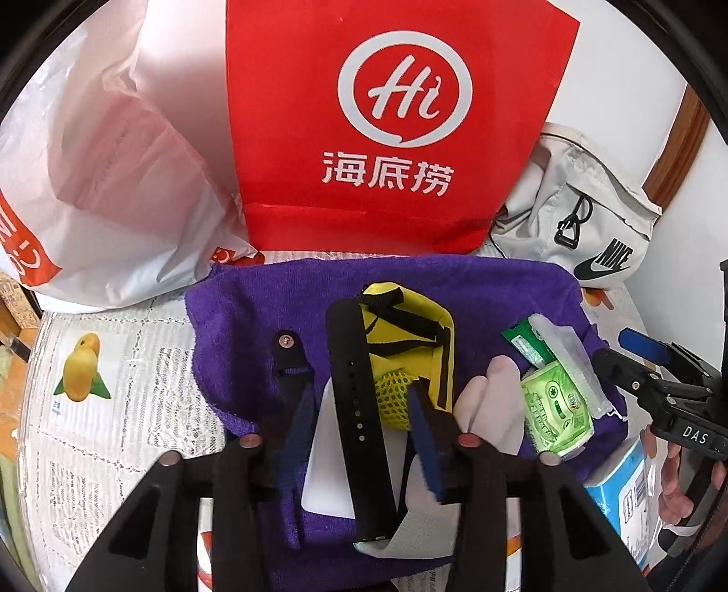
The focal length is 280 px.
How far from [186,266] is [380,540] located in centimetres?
22.2

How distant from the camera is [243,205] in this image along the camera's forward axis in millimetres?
201

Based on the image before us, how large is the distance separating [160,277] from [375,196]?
175 mm

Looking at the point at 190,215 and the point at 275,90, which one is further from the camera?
the point at 190,215

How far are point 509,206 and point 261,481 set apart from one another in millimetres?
296

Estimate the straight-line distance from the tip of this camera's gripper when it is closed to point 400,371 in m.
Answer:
0.02

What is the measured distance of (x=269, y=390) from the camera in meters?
0.17

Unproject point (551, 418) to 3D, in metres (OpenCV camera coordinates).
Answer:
(0.145, 0.077, 0.164)

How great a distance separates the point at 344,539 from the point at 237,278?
0.18 metres

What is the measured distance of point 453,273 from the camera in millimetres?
226

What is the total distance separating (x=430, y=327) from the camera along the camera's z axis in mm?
189

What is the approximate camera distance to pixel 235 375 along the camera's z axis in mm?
149

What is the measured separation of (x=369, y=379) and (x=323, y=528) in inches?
3.94

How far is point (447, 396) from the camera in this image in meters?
0.15

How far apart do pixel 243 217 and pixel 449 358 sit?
208mm

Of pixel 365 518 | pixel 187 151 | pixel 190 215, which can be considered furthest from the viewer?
pixel 190 215

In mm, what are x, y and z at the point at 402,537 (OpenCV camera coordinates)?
(20, 100, 96)

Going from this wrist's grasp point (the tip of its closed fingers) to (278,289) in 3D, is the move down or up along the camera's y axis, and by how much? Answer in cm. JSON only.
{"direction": "up", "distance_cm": 5.4}

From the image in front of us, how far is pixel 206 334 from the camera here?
0.15 metres

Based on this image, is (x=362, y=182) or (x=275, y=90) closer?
(x=275, y=90)

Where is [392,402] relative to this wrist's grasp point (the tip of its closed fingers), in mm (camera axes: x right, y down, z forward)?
(17, 8, 3)

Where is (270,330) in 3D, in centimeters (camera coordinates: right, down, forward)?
(-6.3, 1.0, 19.0)

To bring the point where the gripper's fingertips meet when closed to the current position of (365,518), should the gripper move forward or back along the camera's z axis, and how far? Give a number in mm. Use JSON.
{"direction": "back", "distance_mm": 21}

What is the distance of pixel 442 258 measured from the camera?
22.0 centimetres

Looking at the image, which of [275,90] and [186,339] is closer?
[275,90]

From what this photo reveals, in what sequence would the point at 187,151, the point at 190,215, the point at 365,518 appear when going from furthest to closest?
1. the point at 190,215
2. the point at 187,151
3. the point at 365,518

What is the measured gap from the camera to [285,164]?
0.562 feet
